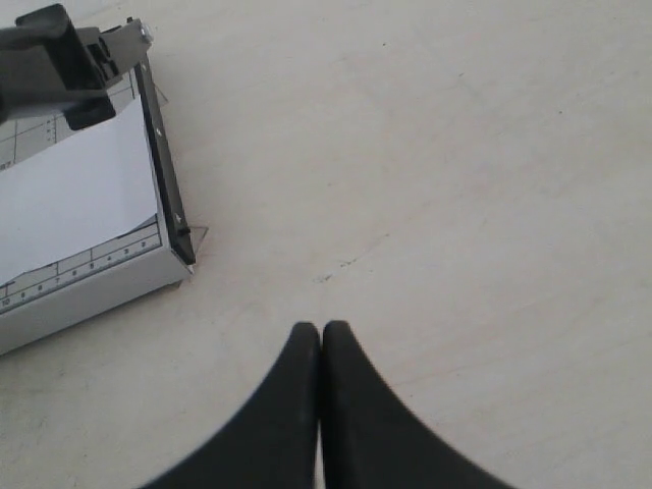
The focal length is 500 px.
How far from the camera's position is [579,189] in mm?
282

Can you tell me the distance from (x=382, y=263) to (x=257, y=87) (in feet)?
0.62

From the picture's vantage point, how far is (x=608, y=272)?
25.2 centimetres

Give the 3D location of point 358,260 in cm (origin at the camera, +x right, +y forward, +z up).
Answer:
(2.1, 28.6, -2.5)

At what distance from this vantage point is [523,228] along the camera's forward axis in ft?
0.90

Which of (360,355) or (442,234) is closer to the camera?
(360,355)

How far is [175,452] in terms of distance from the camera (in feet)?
0.81

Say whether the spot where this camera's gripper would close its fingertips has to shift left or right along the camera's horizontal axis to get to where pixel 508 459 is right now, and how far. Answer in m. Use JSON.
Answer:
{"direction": "right", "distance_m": 0.080}

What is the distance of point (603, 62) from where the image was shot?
1.087 feet

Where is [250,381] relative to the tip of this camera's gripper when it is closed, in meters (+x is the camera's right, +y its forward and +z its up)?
(-0.037, 0.140, -0.051)

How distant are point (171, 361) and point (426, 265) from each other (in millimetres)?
149

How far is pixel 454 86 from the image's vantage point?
348mm

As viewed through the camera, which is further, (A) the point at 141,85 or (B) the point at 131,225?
(A) the point at 141,85

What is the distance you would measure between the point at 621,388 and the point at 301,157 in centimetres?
22.0

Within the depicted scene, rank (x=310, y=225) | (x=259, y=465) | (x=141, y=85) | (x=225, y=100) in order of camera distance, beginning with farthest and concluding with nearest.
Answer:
(x=225, y=100) → (x=141, y=85) → (x=310, y=225) → (x=259, y=465)

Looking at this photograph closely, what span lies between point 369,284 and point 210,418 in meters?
0.11

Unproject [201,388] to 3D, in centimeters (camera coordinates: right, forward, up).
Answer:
(-6.2, 26.4, -9.0)

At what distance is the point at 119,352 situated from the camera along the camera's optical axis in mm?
286

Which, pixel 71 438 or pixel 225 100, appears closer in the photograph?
pixel 71 438

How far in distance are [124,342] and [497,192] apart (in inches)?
9.08

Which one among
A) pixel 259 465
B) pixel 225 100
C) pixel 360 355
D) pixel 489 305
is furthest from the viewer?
pixel 225 100

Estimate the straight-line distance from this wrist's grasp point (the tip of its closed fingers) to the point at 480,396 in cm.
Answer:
14.2

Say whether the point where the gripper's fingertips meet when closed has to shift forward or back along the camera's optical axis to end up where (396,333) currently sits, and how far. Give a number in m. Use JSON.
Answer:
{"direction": "forward", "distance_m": 0.137}

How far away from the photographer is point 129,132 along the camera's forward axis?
0.33 meters

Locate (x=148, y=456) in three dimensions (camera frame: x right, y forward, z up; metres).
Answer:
(-0.085, 0.250, -0.118)

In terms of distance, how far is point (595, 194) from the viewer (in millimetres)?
278

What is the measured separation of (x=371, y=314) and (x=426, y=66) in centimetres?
19.4
